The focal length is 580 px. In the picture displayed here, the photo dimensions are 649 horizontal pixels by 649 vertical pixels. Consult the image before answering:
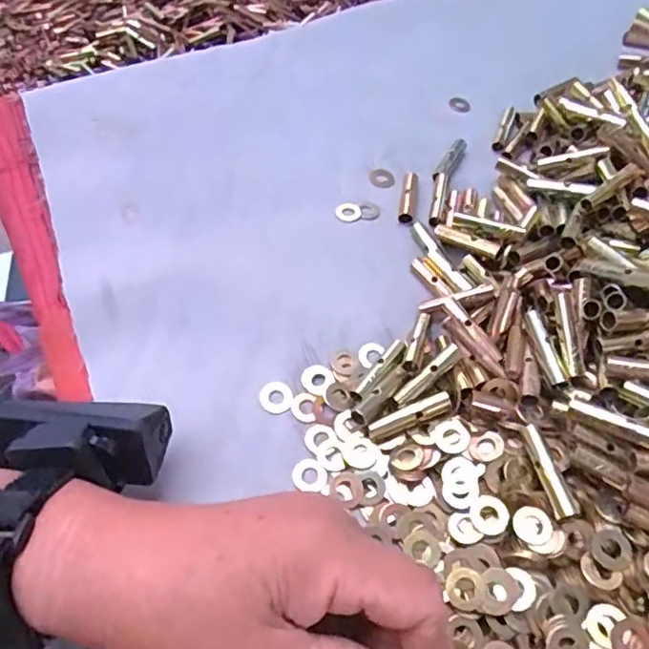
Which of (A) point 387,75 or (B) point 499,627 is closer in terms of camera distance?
(B) point 499,627

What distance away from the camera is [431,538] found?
0.262 meters

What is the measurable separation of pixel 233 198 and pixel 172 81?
0.409 ft

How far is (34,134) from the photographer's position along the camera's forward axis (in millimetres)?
380

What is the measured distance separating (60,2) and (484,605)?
3.060 feet

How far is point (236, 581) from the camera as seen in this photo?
178 mm

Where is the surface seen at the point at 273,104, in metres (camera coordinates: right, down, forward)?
(-0.037, -0.157, 0.413)

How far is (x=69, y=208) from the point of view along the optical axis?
34.8cm

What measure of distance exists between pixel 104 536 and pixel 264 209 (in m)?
0.225

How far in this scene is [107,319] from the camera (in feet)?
1.027

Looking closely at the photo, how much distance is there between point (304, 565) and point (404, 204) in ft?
0.830

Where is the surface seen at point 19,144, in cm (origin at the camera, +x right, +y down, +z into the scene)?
(-19.9, -11.8, 37.7)

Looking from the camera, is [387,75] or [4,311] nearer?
[4,311]

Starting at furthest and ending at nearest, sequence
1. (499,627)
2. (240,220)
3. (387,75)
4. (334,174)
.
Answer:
(387,75) > (334,174) > (240,220) > (499,627)

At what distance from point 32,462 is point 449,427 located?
18.6 cm

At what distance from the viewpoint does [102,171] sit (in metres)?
0.366

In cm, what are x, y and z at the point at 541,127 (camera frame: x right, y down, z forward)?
(16.1, -14.6, 42.8)

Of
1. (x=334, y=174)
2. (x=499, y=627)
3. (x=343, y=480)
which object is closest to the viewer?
(x=499, y=627)

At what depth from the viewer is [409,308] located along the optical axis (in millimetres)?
336

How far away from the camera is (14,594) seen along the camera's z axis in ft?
0.604

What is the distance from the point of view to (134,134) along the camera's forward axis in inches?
15.12

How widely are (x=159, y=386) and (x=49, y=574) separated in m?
0.125

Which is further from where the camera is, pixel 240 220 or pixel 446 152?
pixel 446 152
